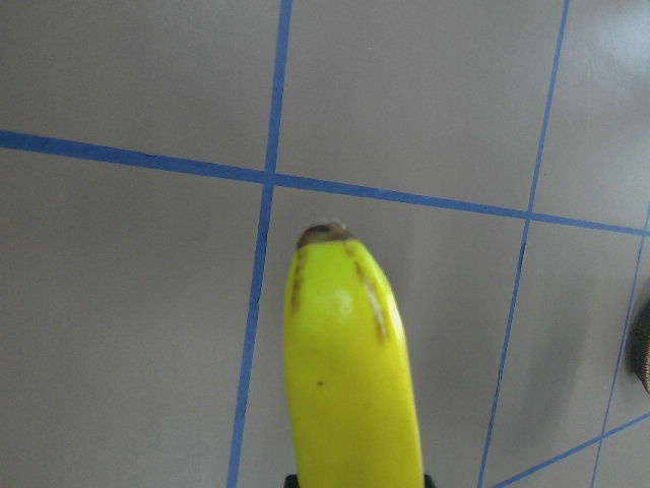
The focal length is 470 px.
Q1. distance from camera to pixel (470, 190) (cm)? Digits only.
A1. 54

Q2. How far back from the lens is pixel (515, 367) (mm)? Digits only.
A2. 663

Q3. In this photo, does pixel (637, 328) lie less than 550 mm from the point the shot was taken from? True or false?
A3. false

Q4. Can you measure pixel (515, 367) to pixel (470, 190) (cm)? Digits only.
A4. 28

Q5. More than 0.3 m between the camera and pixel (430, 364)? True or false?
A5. true

